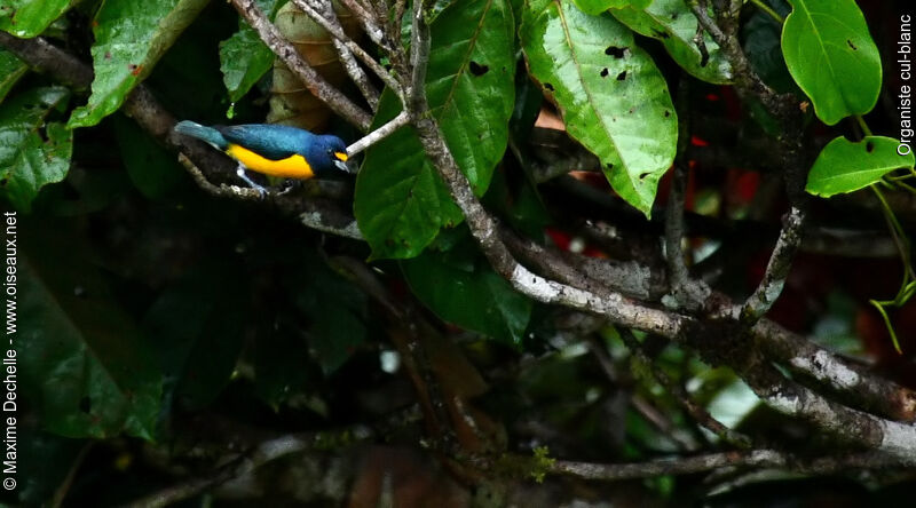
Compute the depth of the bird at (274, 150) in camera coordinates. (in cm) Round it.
approx. 87 cm
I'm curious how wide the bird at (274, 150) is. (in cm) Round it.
approx. 4 cm
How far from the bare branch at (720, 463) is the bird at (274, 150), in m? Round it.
approx. 0.39 m
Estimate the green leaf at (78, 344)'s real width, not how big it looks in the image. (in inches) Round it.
approx. 3 in
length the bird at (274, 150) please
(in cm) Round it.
approx. 9 cm
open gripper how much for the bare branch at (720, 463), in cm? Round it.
approx. 1 cm
